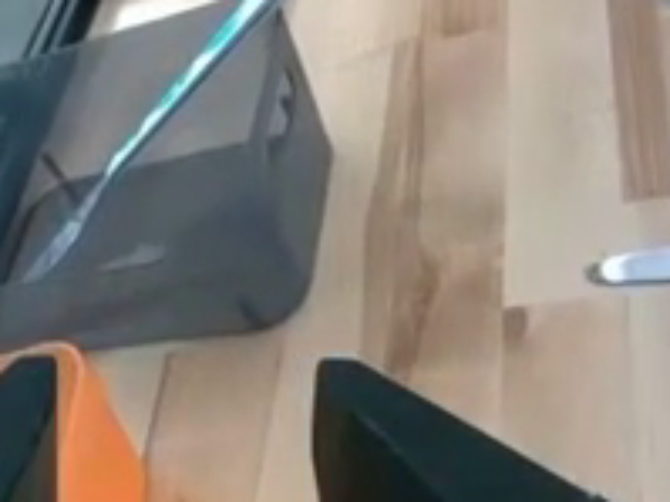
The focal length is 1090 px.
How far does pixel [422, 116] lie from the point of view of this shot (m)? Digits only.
0.530
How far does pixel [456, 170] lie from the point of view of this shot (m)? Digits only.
0.497
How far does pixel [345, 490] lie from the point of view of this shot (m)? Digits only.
0.097
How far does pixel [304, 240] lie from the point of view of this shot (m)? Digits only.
0.477
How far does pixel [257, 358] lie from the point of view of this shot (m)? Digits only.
0.464
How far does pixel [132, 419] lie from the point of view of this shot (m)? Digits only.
0.466
